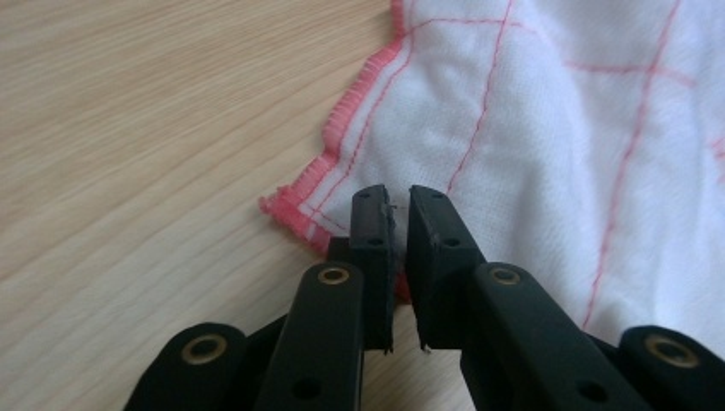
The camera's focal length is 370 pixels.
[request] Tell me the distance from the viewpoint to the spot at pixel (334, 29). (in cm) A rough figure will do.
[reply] 15 centimeters
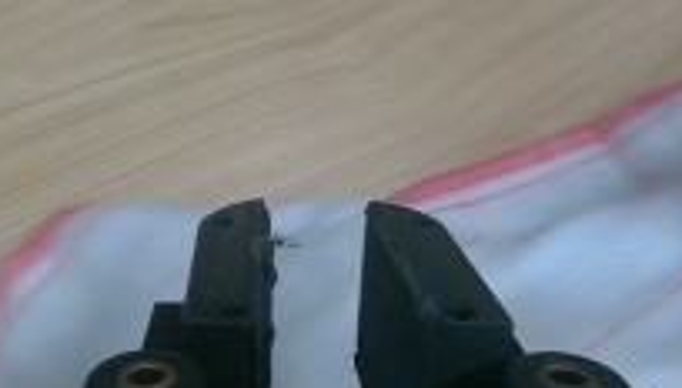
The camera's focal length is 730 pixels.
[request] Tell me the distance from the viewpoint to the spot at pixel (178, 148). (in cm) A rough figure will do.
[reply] 20 centimeters
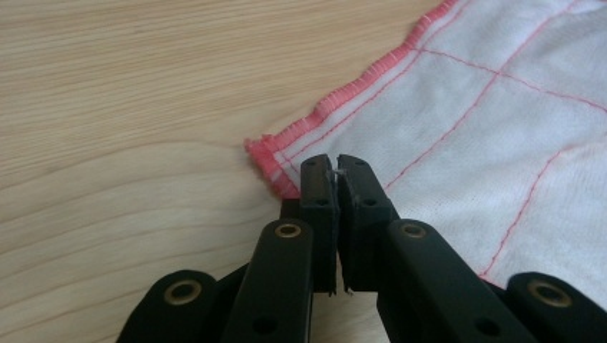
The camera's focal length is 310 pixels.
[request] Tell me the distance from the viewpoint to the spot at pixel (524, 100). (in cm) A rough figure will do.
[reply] 14 centimeters
